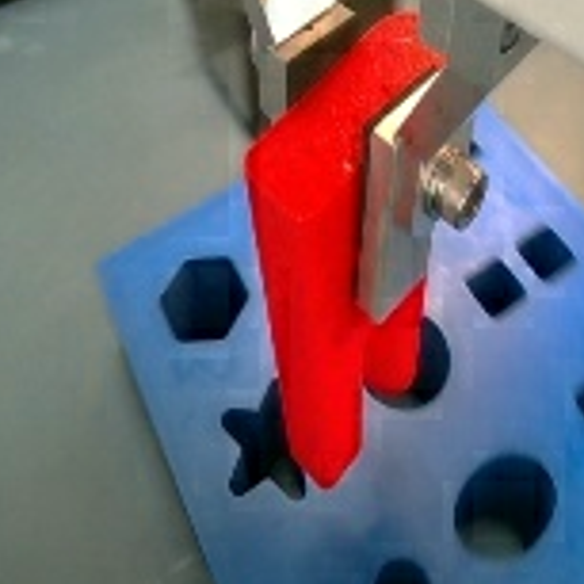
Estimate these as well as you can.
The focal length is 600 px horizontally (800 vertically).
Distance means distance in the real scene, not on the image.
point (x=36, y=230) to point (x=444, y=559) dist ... 298mm.
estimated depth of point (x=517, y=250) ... 300mm.
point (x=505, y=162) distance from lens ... 331mm.
